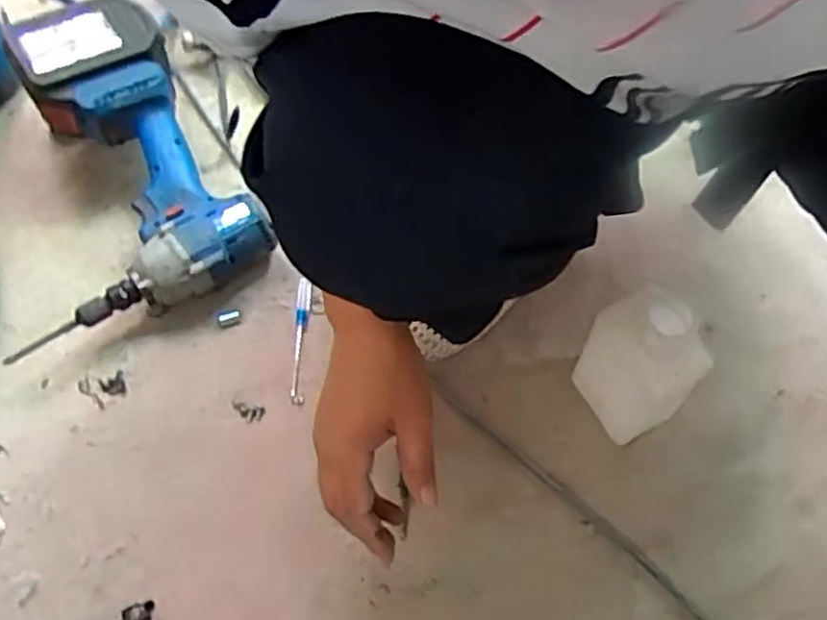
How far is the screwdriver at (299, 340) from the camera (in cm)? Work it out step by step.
Opposite edges: (305, 279), (298, 405)
True span across the view ≈ 11.4 cm
Apparent span = √((305 - 298)² + (405 - 279)²) = 126 px
Focal length ≈ 700 px
Distance = focal length × true span / apparent span = 700 × 11.4 / 126 = 63.3 cm
